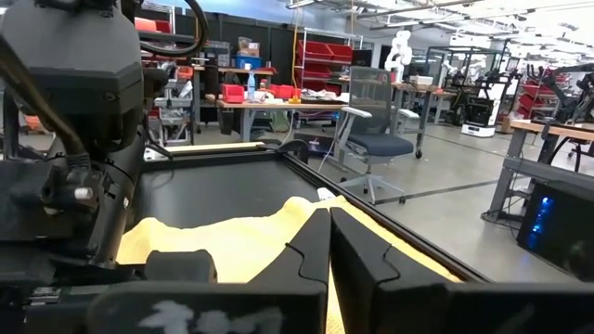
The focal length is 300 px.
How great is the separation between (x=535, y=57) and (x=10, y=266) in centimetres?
603.3

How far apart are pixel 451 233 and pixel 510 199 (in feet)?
2.46

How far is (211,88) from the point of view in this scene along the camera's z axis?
2.65 meters

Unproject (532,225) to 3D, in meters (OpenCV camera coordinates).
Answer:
(1.575, 0.385, 1.993)

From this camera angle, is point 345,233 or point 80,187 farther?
point 80,187

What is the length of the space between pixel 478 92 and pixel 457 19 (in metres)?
1.23

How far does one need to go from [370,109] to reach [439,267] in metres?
2.38

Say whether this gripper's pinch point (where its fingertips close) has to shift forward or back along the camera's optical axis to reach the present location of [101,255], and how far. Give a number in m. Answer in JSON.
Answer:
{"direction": "forward", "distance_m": 0.055}

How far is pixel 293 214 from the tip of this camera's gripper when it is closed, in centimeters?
34.8

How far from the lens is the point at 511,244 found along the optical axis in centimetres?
197.2

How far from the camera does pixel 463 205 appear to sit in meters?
2.50

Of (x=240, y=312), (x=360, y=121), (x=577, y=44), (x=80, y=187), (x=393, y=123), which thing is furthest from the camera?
(x=577, y=44)

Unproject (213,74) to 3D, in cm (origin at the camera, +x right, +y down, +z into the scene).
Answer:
(-73.0, -81.6, 259.2)

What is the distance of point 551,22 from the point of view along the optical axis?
4366 mm

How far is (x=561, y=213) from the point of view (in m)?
1.85

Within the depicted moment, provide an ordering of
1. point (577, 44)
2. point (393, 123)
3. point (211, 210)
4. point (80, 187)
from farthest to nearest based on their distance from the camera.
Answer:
1. point (577, 44)
2. point (393, 123)
3. point (211, 210)
4. point (80, 187)

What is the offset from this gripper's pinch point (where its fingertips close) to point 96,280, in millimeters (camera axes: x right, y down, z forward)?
(-117, 41, 48)

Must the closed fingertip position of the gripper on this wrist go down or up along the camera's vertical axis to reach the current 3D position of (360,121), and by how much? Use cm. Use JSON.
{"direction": "up", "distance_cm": 42.3}

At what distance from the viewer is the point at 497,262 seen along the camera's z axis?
176.8cm

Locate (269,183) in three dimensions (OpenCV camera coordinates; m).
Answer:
(-0.059, 0.030, 0.618)

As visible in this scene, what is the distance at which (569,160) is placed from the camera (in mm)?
2226

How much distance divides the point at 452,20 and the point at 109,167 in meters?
5.86

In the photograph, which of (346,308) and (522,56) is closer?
(346,308)

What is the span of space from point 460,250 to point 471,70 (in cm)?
424.5

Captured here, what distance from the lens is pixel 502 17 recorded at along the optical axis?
4714mm

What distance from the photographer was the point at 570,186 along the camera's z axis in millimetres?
1843

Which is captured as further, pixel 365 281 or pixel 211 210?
pixel 211 210
